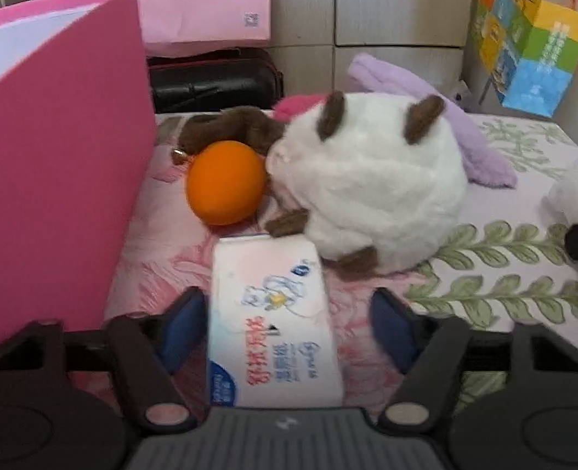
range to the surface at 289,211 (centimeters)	17
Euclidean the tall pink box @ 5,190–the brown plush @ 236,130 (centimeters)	12
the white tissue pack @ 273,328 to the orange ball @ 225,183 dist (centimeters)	7
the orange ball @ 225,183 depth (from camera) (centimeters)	18
